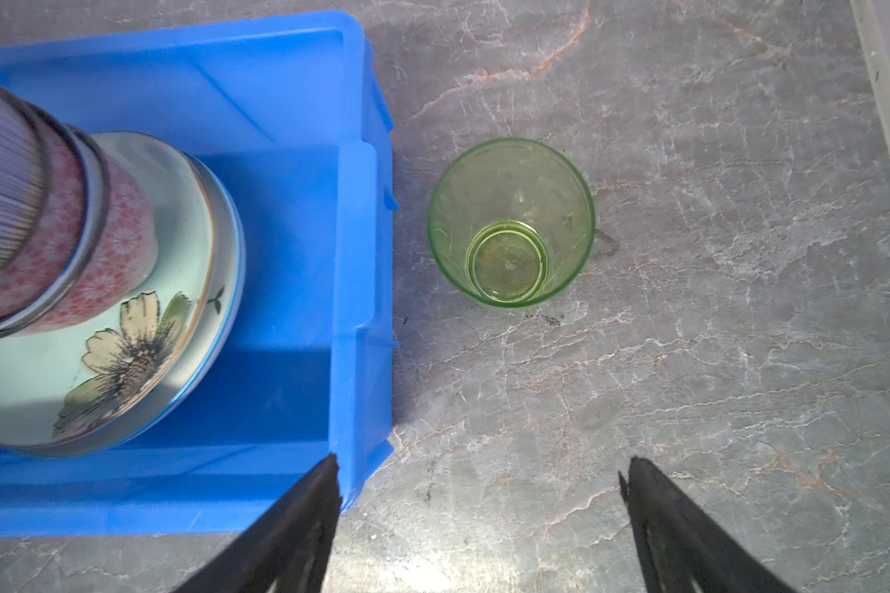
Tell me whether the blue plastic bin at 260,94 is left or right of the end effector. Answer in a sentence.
Relative to the gripper, the blue plastic bin at 260,94 is on the left.
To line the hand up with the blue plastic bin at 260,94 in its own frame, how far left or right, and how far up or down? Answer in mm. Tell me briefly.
Move 145 mm left and 95 mm up.
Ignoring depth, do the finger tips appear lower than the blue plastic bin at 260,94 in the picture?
Yes.
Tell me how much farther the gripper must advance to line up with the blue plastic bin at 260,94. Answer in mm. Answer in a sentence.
Measured along the approach axis, the fingertips are short of the blue plastic bin at 260,94 by 193 mm.
